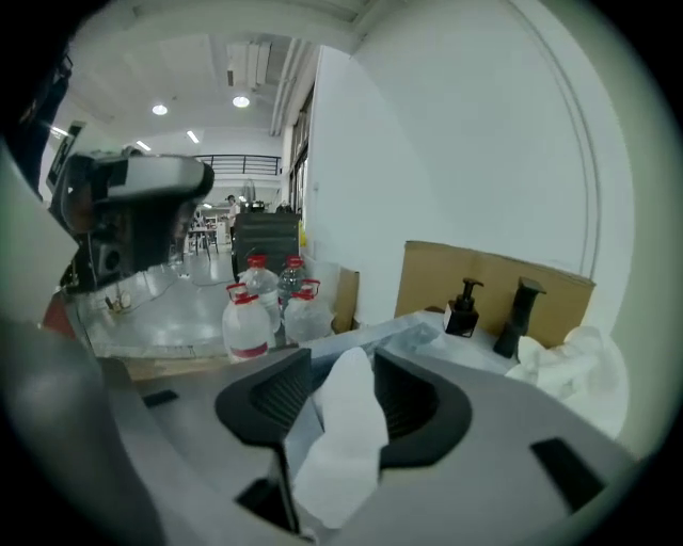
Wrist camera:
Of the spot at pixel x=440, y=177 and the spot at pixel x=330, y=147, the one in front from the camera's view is the spot at pixel x=440, y=177.
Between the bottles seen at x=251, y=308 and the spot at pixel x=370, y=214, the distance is 78.4 cm.
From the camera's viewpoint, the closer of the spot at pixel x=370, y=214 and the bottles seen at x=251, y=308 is the bottles seen at x=251, y=308.
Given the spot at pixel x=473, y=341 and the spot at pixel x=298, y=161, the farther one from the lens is the spot at pixel x=298, y=161.
